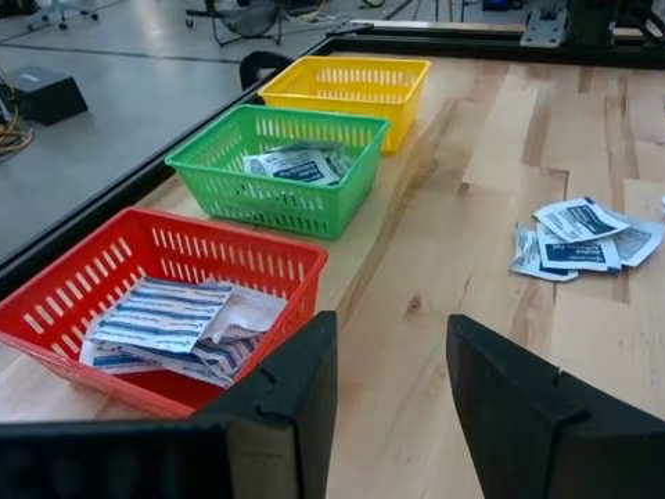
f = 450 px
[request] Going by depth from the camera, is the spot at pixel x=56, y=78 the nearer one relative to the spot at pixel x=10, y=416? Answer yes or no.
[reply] no
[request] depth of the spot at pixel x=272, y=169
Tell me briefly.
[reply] 13.7 inches.
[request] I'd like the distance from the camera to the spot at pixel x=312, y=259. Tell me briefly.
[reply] It's roughly 10.1 inches from the lens.
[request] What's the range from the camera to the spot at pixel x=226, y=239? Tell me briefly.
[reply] Roughly 11.1 inches from the viewpoint.
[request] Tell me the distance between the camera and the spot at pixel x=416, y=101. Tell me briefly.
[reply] About 17.9 inches from the camera.
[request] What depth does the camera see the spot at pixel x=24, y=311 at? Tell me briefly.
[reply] Maybe 9.9 inches.
